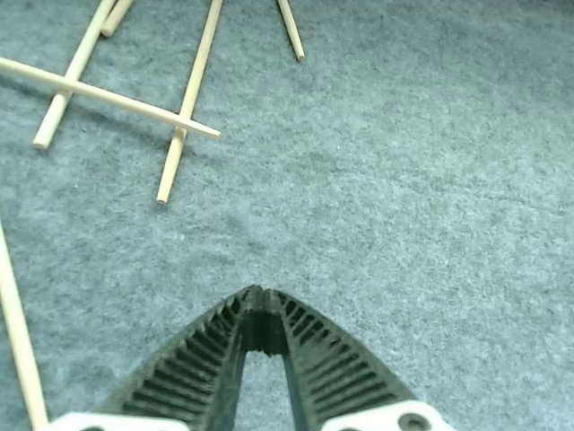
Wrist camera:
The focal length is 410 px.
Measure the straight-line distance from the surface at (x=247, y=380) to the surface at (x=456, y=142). 18.1 cm
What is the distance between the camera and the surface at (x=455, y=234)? 22.0 cm
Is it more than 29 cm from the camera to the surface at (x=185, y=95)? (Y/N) N
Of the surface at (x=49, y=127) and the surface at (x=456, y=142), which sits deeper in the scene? the surface at (x=456, y=142)
